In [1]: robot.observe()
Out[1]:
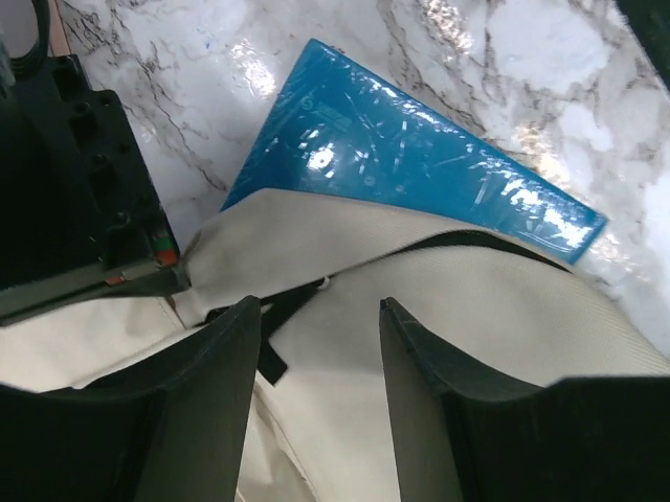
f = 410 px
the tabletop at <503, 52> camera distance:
7 in
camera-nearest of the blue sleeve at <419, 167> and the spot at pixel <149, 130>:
the blue sleeve at <419, 167>
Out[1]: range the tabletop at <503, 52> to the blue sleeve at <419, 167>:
3 in
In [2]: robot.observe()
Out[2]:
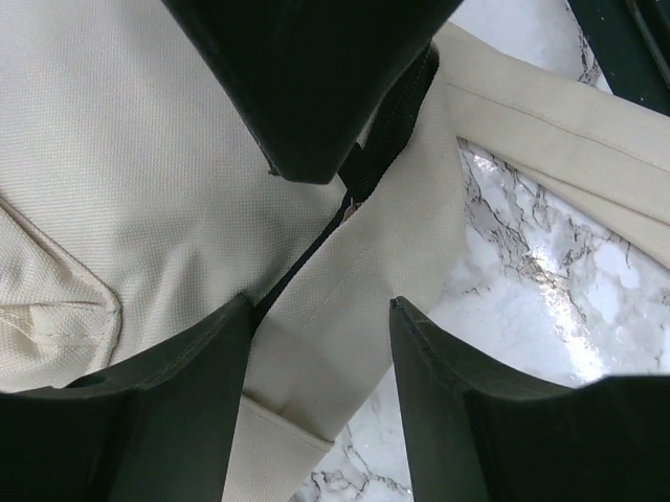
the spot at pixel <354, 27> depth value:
3 in
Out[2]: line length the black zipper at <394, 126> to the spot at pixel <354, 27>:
2 in
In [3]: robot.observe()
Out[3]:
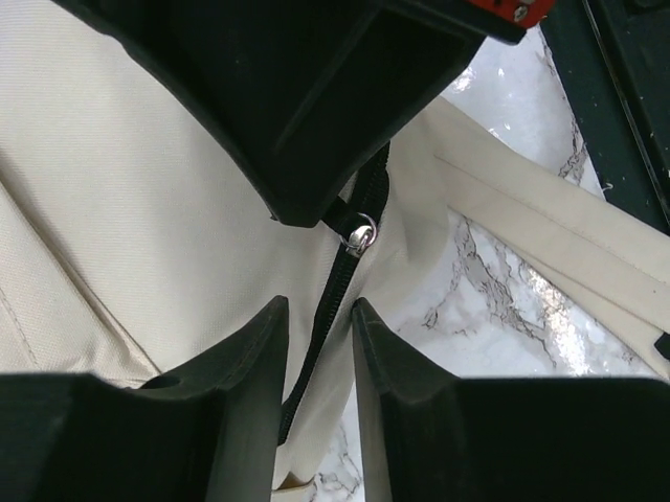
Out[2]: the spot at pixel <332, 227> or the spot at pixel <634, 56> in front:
the spot at pixel <332, 227>
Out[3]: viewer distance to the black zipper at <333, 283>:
6 in
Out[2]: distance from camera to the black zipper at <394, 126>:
5 in
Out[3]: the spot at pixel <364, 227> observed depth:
6 in
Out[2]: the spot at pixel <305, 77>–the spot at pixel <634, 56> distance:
9 in
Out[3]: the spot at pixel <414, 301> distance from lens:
11 in
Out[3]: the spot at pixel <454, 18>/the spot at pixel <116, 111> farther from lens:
the spot at pixel <116, 111>
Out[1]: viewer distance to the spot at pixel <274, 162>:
7 in
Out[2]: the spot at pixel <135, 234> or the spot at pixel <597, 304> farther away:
the spot at pixel <597, 304>
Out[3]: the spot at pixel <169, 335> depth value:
6 in
